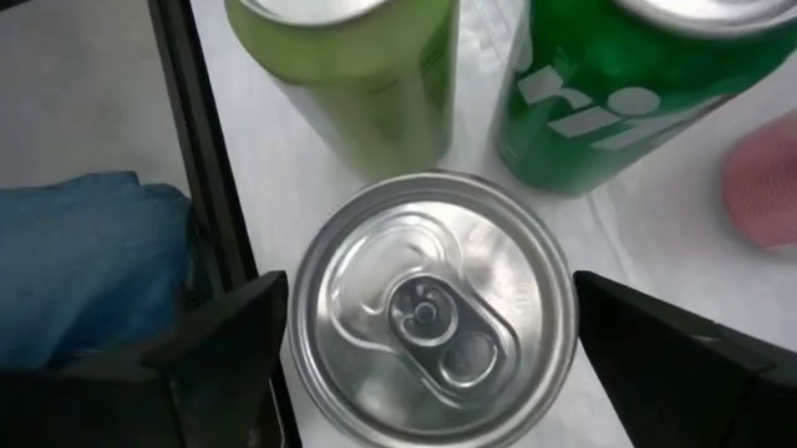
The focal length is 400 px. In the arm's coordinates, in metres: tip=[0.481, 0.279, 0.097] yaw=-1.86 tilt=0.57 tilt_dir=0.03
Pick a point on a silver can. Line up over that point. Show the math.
Silver can: pixel (432, 319)
Spot straight below the gripper: (435, 293)
Offset right in the image ≈ 0.002 m
Offset up in the image ≈ -0.006 m
Image right, in the arm's axes = (cos(yaw), sin(yaw)) = (cos(-1.86), sin(-1.86)) = (-0.285, -0.958)
Image up, in the arm's axes = (-sin(yaw), cos(yaw)) = (0.958, -0.285)
Move = offset right · image right + offset up · image up = 0.002 · (-0.285, -0.958) + (-0.006) · (0.958, -0.285) = (-0.006, 0.000) m
New position = tip + move = (0.481, 0.279) + (-0.006, 0.000) = (0.475, 0.279) m
Distance to move = √((-0.006)² + 0.000²) = 0.006 m
Already lined up (within 0.02 m)? 0.006 < 0.02, so yes
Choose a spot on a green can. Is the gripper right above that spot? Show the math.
Green can: pixel (640, 62)
Spot straight below the gripper: (435, 293)
Offset right in the image ≈ 0.049 m
Offset up in the image ≈ 0.050 m
Image right, in the arm's axes = (cos(yaw), sin(yaw)) = (cos(-1.86), sin(-1.86)) = (-0.285, -0.958)
Image up, in the arm's axes = (-sin(yaw), cos(yaw)) = (0.958, -0.285)
Move = offset right · image right + offset up · image up = 0.049 · (-0.285, -0.958) + 0.050 · (0.958, -0.285) = (0.034, -0.061) m
New position = tip + move = (0.481, 0.279) + (0.034, -0.061) = (0.515, 0.218) m
Distance to move = √(0.034² + (-0.061)²) = 0.070 m
Lined up (within 0.02 m)? 0.070 ≥ 0.02, so no
